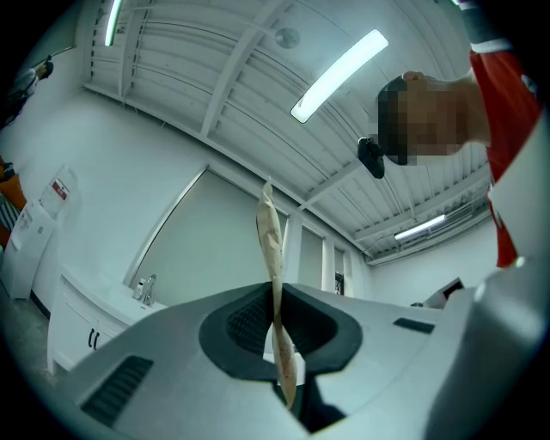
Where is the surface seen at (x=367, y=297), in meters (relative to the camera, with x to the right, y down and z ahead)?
(2.357, 2.013, 2.614)

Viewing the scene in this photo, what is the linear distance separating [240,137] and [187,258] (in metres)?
1.671

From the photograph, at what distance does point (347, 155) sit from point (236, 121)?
156.0 centimetres

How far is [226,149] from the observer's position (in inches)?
62.60

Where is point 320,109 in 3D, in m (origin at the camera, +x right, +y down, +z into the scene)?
(0.520, -1.255, 1.172)

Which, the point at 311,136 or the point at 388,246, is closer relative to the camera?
the point at 311,136

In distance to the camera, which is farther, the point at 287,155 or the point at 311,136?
the point at 287,155

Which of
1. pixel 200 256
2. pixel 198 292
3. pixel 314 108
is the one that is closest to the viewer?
pixel 314 108

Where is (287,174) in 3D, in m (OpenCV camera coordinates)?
(0.194, -0.715, 2.007)

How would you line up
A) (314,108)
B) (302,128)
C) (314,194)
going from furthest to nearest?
(314,194) > (302,128) > (314,108)

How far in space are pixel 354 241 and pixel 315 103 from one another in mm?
2916

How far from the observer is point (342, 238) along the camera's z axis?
9.180 feet

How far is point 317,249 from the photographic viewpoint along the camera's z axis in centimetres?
243.7

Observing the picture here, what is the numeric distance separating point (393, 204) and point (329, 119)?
6.561 feet

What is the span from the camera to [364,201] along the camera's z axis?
2.105 meters

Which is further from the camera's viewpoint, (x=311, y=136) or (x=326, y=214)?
(x=326, y=214)

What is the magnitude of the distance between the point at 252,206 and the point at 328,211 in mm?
1522

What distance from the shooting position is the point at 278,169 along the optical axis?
6.443 feet

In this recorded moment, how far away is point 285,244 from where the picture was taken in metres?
1.916

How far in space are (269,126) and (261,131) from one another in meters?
0.123

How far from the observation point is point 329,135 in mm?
1395

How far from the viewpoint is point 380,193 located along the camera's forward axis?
1.880 metres

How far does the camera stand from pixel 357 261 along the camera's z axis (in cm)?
292.2
